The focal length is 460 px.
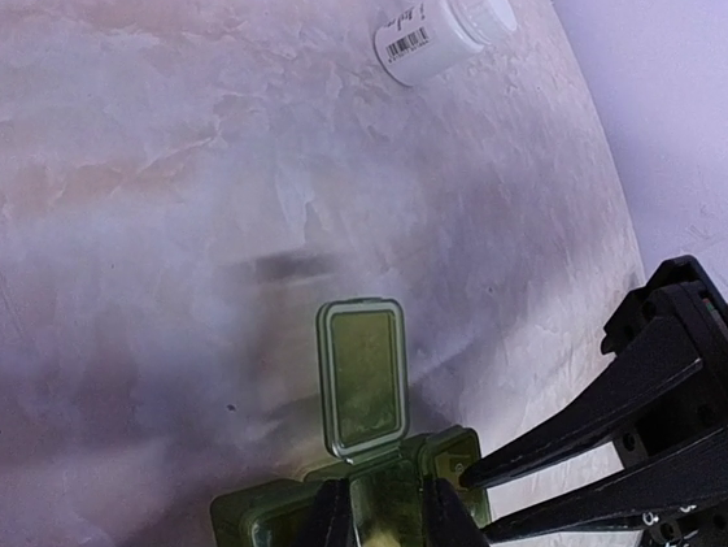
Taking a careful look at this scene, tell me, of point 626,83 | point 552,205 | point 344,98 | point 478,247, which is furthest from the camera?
point 626,83

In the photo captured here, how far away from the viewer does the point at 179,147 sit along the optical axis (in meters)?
0.12

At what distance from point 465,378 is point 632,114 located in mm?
589

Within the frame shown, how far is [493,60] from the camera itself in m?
0.29

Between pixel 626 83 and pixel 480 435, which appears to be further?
pixel 626 83

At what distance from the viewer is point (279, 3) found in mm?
154

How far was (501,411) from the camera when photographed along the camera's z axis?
203 millimetres

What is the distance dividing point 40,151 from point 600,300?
0.38 metres

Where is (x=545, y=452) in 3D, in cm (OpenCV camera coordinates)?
(5.0, 5.0, 11.3)

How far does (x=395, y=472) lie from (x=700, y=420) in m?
0.10

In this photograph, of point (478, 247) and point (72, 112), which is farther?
point (478, 247)

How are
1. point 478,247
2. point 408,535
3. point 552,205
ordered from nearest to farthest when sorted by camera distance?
1. point 408,535
2. point 478,247
3. point 552,205

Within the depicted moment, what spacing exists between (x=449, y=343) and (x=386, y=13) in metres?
0.16

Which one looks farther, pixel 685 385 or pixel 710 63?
pixel 710 63

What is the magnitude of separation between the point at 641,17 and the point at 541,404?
0.62 meters

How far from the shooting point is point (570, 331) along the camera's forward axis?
284 mm

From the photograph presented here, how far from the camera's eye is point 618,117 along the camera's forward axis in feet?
1.92

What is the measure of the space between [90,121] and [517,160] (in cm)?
24.8

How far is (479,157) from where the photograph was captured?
0.24m

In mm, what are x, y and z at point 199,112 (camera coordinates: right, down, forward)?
(-48, -46, 122)

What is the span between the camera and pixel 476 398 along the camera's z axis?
0.624ft

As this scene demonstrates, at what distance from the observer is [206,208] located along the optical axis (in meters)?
0.12

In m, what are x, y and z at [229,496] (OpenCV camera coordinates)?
(-0.034, 0.055, 0.101)
